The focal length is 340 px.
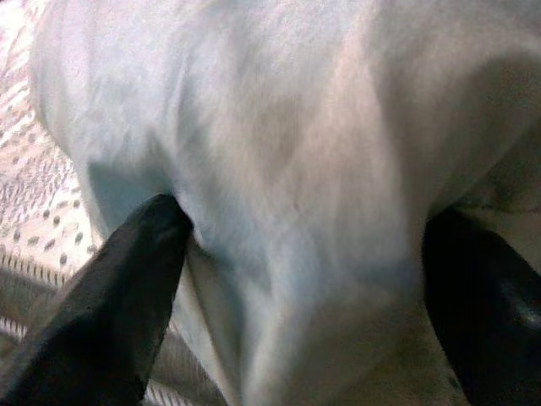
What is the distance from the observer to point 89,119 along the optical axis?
9.4 centimetres

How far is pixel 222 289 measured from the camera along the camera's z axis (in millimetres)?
88

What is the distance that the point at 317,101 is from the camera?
6.1 centimetres

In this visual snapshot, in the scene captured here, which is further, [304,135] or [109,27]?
[109,27]

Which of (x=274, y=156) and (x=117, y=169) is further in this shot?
(x=117, y=169)

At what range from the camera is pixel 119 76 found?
85mm

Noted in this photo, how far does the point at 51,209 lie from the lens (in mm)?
274

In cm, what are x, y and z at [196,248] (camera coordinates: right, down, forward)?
(-1.9, 1.2, 8.7)

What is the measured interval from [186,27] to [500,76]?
61 millimetres

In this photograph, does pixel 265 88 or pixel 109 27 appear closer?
pixel 265 88

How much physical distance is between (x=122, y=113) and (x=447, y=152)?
72mm

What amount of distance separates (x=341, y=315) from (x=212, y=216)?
3.3 cm

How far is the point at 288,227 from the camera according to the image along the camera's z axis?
63mm

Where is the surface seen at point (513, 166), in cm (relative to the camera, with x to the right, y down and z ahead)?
(5.3, -0.8, 7.5)

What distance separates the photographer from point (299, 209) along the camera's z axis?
0.062 meters

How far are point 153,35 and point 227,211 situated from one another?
1.75 inches

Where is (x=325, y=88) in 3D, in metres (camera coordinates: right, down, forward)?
(0.010, -0.020, 0.061)

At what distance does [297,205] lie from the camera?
0.062 metres

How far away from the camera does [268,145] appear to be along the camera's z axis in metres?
0.063

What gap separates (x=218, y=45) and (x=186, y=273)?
0.202ft

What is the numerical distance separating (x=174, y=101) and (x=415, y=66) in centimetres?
4.6
